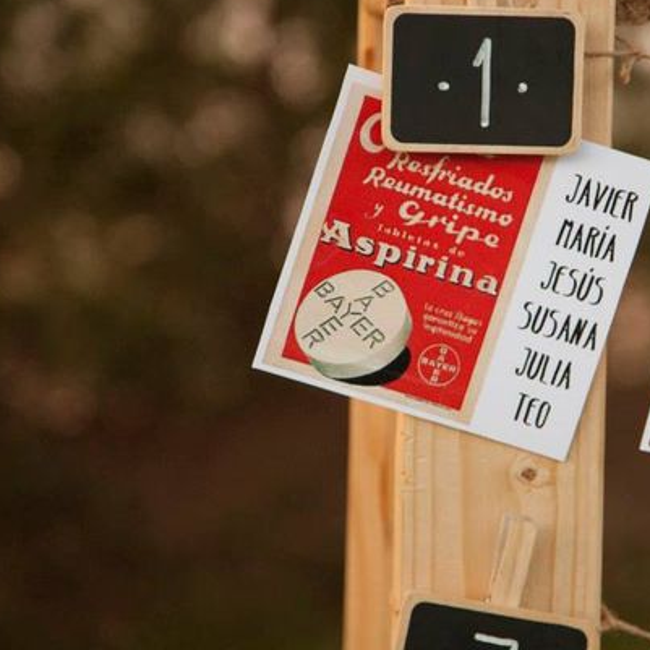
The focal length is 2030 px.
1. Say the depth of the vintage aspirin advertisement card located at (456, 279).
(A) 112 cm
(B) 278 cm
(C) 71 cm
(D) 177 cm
C
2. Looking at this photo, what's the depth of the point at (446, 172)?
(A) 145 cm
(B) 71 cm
B
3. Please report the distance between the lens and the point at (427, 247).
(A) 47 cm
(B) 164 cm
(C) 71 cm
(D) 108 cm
C
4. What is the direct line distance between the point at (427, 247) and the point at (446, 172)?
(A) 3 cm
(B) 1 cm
A
